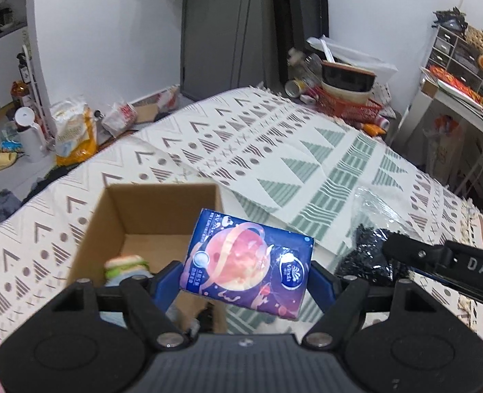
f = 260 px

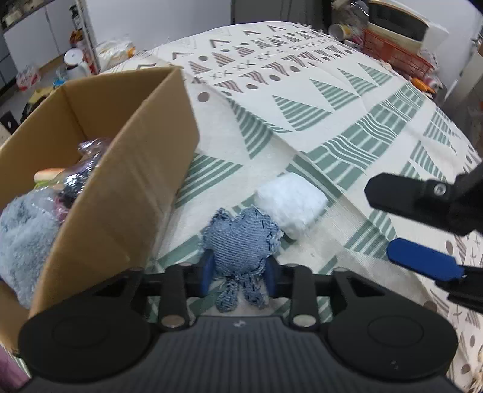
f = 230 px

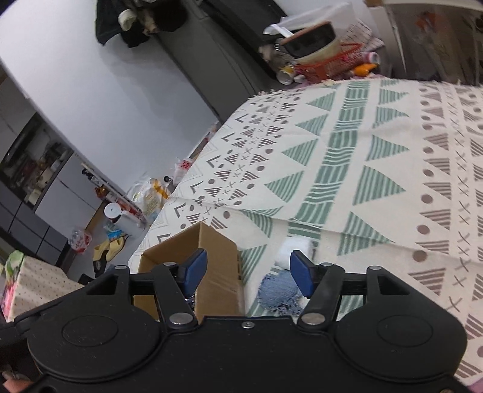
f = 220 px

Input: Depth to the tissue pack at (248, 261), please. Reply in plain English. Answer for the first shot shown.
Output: 130 millimeters.
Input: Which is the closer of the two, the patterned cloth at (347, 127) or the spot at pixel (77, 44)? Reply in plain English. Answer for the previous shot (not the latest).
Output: That's the patterned cloth at (347, 127).
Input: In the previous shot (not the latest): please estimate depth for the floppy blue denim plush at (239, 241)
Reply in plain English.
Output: Around 139 millimeters.
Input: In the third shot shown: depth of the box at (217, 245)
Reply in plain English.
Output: Somewhere near 309 millimeters.
